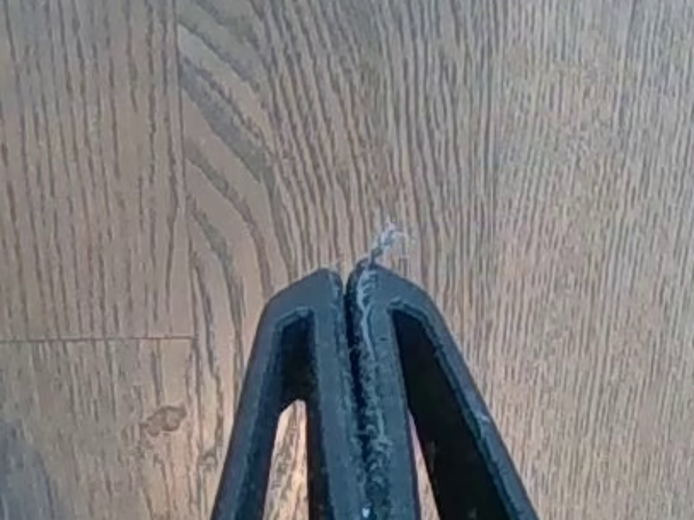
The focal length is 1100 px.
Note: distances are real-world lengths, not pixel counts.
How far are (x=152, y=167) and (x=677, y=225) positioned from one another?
213 millimetres

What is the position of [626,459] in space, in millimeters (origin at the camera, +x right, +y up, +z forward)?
(122, -89, 488)

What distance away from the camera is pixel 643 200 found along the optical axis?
1.483 ft

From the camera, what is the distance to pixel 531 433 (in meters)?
0.48

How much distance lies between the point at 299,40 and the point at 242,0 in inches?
1.02

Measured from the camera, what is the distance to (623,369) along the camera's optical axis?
47.5cm

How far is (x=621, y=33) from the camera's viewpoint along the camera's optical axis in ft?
1.42

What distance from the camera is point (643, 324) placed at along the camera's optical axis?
0.47 meters

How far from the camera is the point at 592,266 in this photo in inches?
18.11

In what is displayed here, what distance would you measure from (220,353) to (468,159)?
132 mm

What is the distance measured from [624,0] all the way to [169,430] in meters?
0.26

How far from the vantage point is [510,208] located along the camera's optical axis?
1.481ft

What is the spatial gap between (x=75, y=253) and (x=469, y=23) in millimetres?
183

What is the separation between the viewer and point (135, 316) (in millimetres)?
463

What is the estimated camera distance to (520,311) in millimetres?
465

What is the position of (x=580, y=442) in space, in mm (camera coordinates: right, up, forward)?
(101, -81, 486)

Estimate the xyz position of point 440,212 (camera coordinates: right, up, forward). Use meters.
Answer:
(0.036, 0.018, 0.451)
